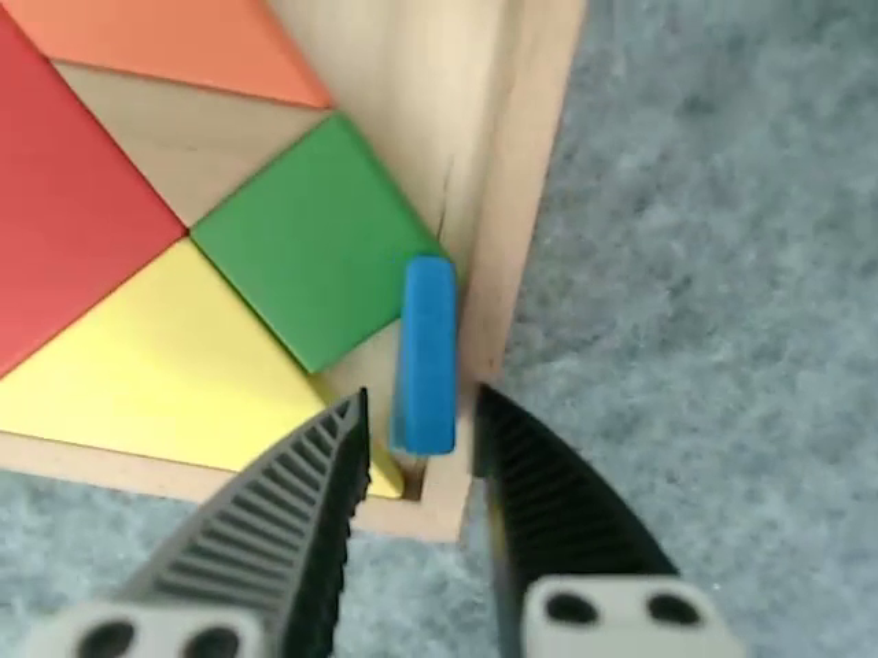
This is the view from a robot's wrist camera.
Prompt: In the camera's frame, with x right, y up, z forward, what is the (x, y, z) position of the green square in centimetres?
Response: (-1.9, 1.4, 10.9)

